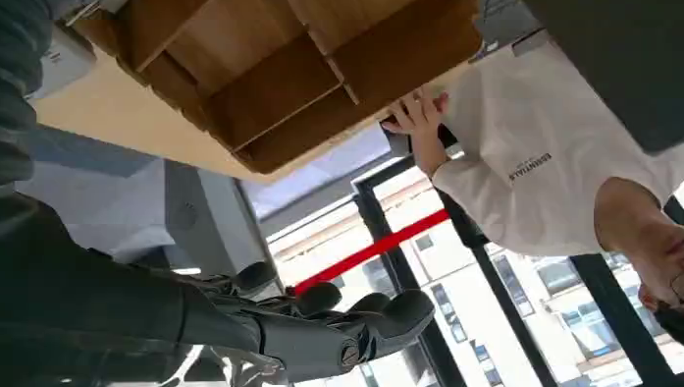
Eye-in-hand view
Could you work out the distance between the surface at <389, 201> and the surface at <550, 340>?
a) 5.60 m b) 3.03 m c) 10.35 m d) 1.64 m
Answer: d) 1.64 m
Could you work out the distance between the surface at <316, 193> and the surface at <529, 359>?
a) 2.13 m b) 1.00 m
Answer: a) 2.13 m
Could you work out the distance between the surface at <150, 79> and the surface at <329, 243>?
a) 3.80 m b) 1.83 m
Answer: a) 3.80 m
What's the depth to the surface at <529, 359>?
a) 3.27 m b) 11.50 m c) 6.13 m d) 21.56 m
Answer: a) 3.27 m
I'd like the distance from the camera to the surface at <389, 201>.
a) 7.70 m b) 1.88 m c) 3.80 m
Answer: c) 3.80 m
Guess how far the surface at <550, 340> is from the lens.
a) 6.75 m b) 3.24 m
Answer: b) 3.24 m
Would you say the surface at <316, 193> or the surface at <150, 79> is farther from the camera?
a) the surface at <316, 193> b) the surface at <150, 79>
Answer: a) the surface at <316, 193>
